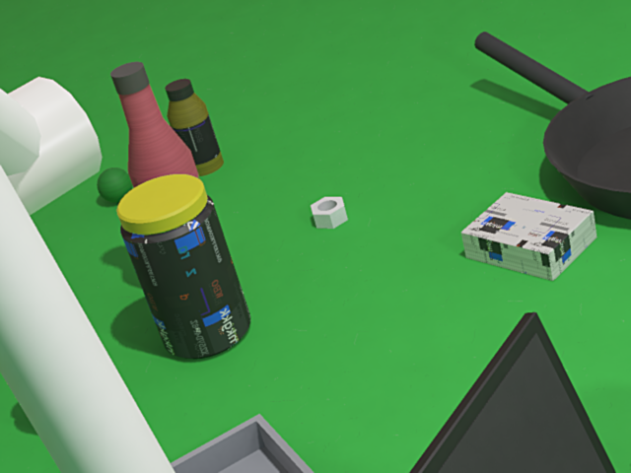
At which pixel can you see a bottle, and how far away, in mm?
(193, 125), 1304 mm

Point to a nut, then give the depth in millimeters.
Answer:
(328, 212), 1161 millimeters

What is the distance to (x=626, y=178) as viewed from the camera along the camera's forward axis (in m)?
1.106

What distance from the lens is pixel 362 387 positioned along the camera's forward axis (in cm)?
94.4

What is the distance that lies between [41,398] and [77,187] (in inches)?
36.76

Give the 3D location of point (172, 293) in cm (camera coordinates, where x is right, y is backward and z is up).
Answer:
(-12.1, -98.9, -4.8)

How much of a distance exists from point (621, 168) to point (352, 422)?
15.74 inches

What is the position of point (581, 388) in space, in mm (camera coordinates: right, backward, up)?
(199, -881, -114)

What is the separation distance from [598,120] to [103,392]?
0.809 m

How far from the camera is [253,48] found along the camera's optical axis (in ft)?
5.353

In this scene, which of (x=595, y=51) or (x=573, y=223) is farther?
(x=595, y=51)

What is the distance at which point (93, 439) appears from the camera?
486 millimetres

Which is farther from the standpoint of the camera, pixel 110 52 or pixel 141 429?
pixel 110 52

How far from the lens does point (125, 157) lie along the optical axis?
56.26 inches

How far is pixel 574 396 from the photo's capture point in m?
0.679

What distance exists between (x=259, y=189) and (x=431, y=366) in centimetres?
39.4

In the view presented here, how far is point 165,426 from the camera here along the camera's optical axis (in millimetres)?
963

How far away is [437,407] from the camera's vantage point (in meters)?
0.902

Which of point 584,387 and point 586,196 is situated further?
point 586,196
